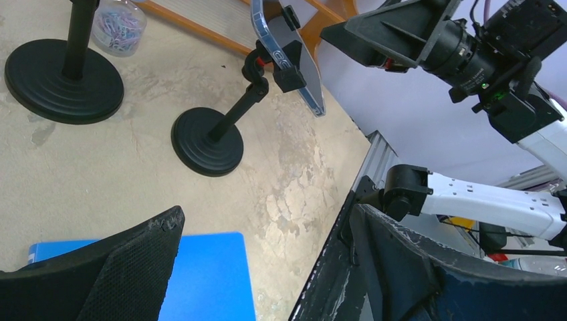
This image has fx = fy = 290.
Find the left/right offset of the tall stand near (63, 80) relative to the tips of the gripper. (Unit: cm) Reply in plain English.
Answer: The TCP must translate sideways to align with the tall stand near (63, 80), by 25.0 cm left.
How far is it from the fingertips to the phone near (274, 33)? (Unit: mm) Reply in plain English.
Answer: The distance from the fingertips to the phone near (274, 33) is 157 mm.
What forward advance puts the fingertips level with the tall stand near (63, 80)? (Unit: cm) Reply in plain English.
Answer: Along the gripper's pointing direction, the tall stand near (63, 80) lies ahead of the fingertips by 21.0 cm.
